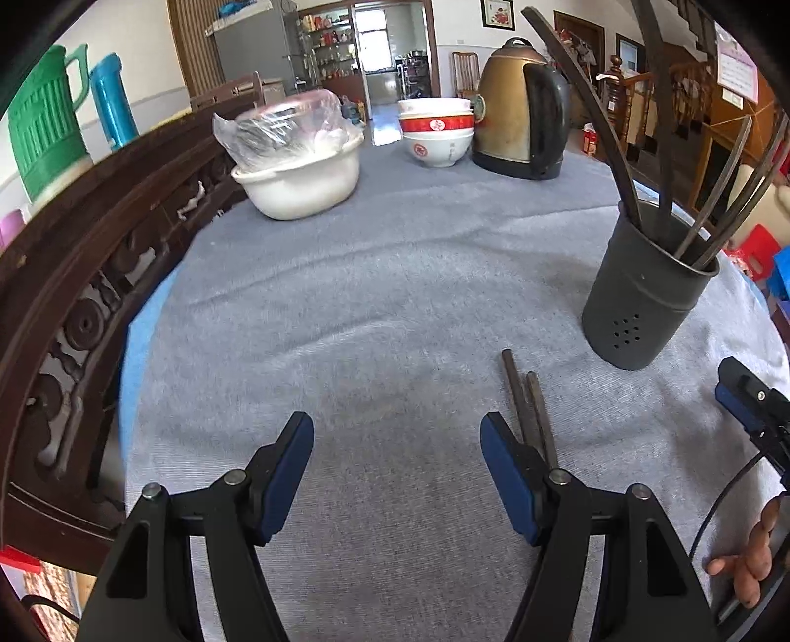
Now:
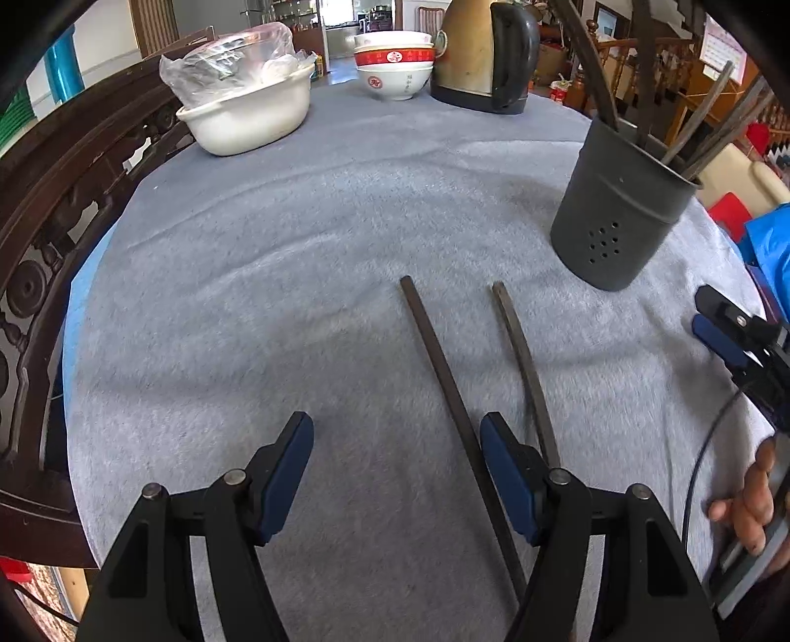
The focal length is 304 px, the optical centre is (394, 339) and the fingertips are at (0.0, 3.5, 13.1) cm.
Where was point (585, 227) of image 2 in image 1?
[611, 317]
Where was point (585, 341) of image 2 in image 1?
[605, 420]
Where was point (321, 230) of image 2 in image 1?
[378, 315]
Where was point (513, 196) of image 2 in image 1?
[549, 278]
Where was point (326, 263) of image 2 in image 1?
[383, 349]
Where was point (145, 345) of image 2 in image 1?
[212, 403]
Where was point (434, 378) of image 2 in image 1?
[472, 457]
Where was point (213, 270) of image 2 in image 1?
[278, 343]
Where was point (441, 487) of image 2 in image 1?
[471, 544]
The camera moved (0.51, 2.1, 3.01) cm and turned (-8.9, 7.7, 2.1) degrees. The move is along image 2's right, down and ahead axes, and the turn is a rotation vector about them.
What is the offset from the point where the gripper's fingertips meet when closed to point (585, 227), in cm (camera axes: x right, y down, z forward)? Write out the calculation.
In image 1: (611, 317)
Lens distortion: too large to triangulate
Depth ≈ 14.9 cm
Right of the camera ≈ 11.7 cm
Down from the camera ≈ -6.8 cm
Offset = (right, down, depth) − fingertips = (11.7, -6.8, 14.9) − (0.0, 3.5, 13.1) = (11.7, -10.3, 1.8) cm
Between the fingers? no
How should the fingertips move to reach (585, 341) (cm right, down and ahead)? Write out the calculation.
In image 1: (605, 420)
Lens distortion: too large to triangulate
Depth ≈ 15.0 cm
Right of the camera ≈ 11.0 cm
Down from the camera ≈ 0.1 cm
Offset = (right, down, depth) − fingertips = (11.0, 0.1, 15.0) − (0.0, 3.5, 13.1) = (11.0, -3.4, 1.9) cm
Between the fingers? no
